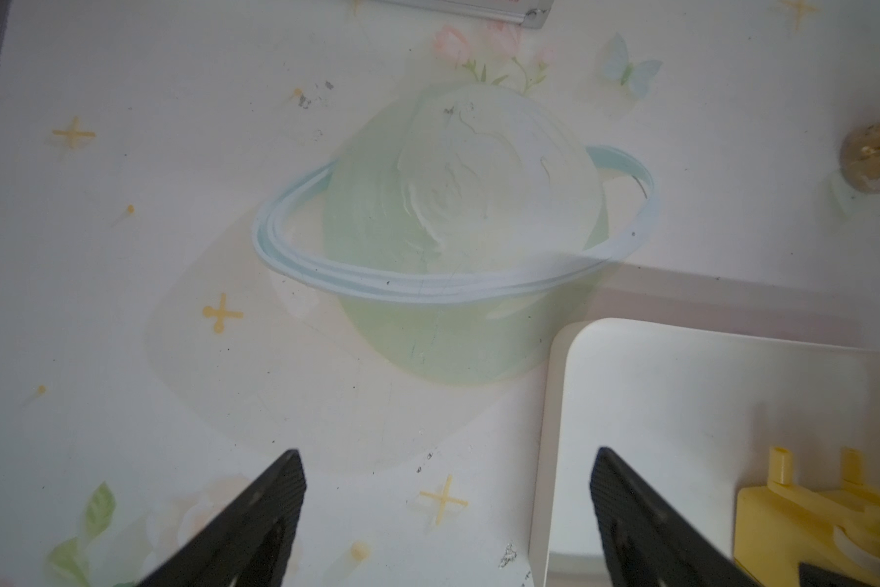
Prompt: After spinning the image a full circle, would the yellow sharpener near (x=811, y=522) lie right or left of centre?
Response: Right

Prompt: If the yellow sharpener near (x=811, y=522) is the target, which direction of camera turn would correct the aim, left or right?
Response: Right

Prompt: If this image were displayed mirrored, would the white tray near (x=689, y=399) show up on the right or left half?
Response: Left

